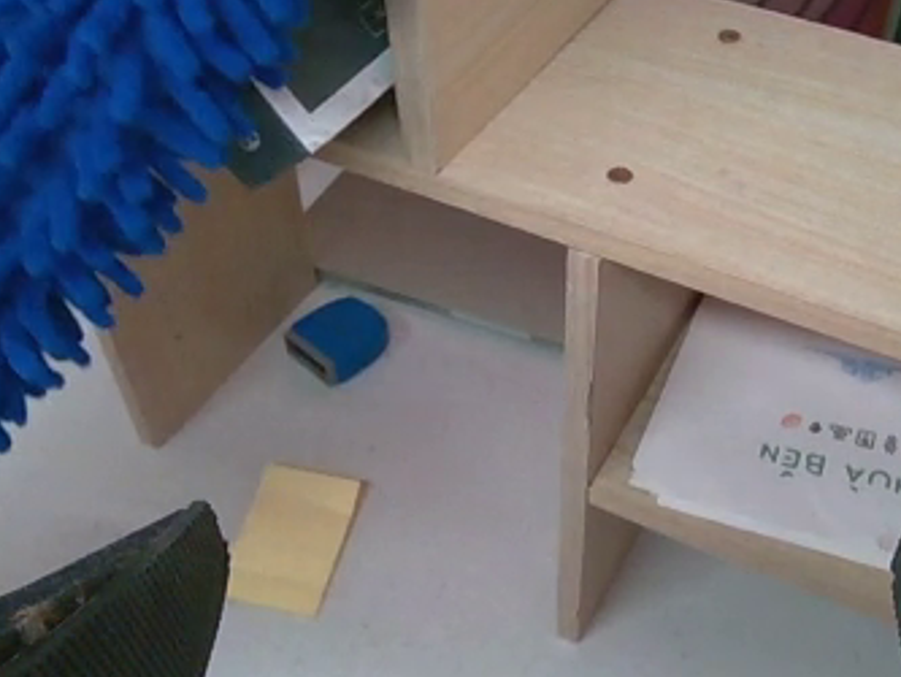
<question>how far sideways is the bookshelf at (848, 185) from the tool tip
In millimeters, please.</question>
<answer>In the left-right direction, the bookshelf at (848, 185) is displaced from the claw by 87mm to the right.</answer>
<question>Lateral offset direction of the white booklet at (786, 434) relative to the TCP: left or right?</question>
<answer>To reach the white booklet at (786, 434), the hand has to go right.</answer>
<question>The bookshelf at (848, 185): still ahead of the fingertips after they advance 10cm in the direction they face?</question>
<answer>Yes</answer>
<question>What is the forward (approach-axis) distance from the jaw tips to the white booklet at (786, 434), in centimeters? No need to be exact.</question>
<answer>Moving straight along its axis, the tool tip reaches the level of the white booklet at (786, 434) after 18cm.</answer>
